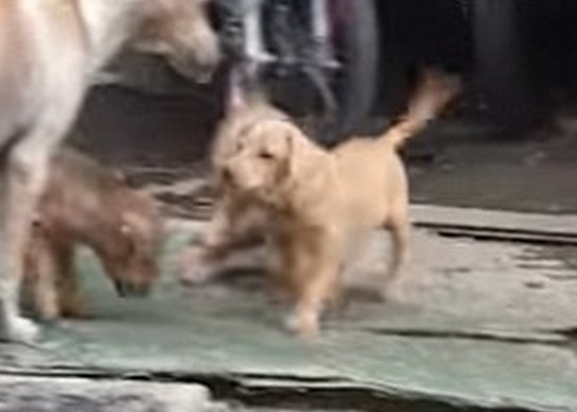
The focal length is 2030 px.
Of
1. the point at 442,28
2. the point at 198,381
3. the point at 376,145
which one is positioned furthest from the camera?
the point at 442,28

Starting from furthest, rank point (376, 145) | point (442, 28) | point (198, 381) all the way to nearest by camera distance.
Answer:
point (442, 28) > point (376, 145) > point (198, 381)

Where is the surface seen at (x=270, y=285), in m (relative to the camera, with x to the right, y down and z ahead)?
(-0.03, 0.12, 3.07)

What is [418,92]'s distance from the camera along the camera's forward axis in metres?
4.01

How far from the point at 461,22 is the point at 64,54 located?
1.74m

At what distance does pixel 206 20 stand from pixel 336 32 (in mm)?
779

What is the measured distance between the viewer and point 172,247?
10.5 feet

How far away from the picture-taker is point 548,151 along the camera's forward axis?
4.39 m

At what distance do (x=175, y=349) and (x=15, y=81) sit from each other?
1.40 ft

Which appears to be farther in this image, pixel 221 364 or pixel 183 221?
pixel 183 221

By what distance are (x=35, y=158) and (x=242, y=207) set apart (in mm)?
352

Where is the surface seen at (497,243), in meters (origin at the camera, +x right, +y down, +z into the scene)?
(0.37, 0.07, 3.62)

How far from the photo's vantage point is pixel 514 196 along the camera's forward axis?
4.01 meters

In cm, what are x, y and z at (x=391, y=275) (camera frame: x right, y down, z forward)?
(16, 11, 323)

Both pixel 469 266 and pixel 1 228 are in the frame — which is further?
pixel 469 266

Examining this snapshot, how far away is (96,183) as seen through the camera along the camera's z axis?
9.78 ft

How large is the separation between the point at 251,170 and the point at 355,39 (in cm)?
110

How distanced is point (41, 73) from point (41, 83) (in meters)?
0.02

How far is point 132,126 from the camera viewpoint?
3.53 meters

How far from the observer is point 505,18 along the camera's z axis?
449 cm

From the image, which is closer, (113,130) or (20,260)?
(20,260)

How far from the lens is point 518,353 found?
2.90 m

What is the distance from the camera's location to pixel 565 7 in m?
4.84
